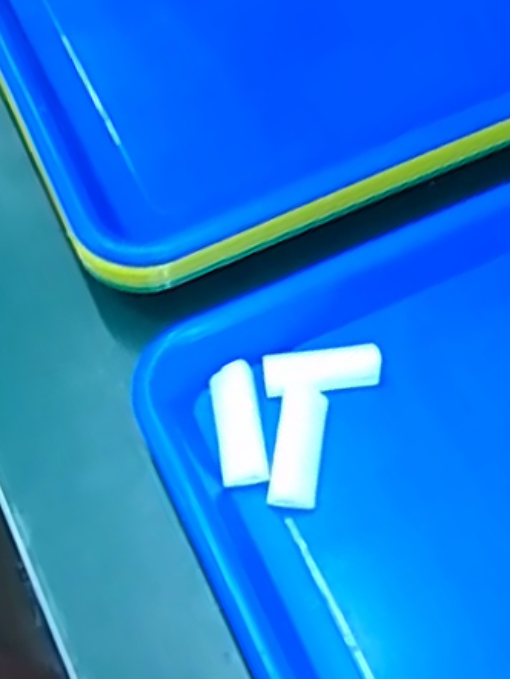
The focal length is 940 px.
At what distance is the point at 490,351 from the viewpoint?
388 mm

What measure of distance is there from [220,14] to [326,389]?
0.874 ft

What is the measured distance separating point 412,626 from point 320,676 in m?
0.038

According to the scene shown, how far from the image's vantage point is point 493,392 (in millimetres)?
384

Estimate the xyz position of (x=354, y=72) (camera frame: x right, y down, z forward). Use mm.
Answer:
(59, -157, 552)

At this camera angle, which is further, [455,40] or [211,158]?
[211,158]

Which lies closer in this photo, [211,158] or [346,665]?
[346,665]

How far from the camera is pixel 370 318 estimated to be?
1.279 ft

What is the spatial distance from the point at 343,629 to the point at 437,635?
0.114 ft

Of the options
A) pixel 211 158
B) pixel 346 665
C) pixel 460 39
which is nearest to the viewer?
pixel 346 665

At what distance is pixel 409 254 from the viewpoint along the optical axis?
38.2 cm

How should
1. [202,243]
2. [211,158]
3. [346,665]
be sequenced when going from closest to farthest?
[346,665] < [202,243] < [211,158]

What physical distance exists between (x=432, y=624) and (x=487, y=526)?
4.5 cm

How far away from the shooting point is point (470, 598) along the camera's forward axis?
34.8 cm

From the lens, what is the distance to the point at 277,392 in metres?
0.373

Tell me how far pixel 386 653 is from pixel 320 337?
0.125 meters

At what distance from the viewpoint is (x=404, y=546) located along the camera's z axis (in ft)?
1.167

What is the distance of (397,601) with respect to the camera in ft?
1.135

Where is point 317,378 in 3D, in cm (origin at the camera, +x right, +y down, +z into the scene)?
(2.5, 1.5, 37.2)

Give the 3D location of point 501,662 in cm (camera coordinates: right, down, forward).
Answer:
(8.9, 11.6, 33.8)

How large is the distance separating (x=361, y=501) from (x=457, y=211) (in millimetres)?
125

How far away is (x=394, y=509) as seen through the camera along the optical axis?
1.189 ft

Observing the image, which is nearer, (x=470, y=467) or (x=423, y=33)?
(x=470, y=467)
